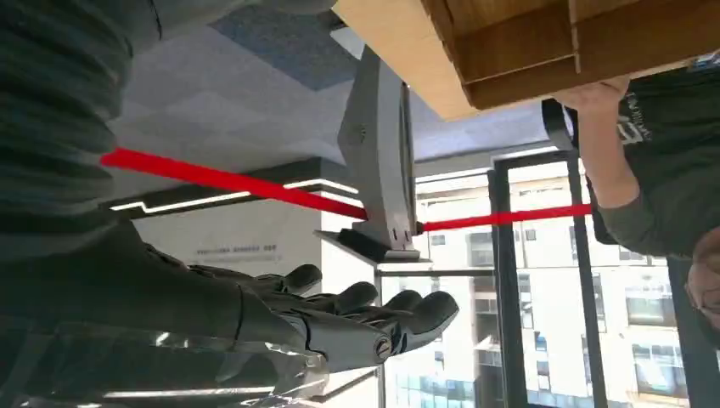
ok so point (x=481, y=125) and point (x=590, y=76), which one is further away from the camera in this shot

Point (x=481, y=125).

